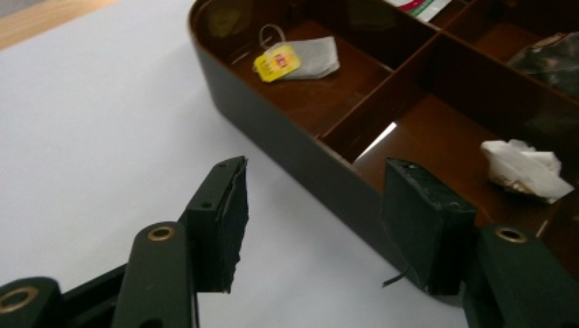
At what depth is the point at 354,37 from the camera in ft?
0.804

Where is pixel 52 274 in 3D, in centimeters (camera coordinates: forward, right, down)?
(17.1, -13.8, 6.4)

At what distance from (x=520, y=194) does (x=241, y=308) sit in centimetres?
18.3

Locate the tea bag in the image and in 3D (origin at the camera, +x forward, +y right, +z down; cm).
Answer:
[301, 58], at (23.6, 0.9, -8.5)

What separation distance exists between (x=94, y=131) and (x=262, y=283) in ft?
0.539

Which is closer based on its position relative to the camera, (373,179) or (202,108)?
(373,179)

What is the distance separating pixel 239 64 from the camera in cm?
24.0

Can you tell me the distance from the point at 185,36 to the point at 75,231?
0.179m

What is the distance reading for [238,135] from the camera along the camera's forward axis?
0.214 m

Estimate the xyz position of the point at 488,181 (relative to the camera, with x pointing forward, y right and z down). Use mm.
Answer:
(193, 130, 11)

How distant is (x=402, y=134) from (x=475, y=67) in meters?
0.061

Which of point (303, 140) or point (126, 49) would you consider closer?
point (303, 140)

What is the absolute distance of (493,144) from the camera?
170mm

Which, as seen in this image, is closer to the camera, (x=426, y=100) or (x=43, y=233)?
(x=43, y=233)

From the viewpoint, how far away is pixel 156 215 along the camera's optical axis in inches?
7.36

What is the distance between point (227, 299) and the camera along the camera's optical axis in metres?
0.164

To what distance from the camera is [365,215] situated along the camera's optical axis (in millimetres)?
151

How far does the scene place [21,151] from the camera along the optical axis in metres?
0.208
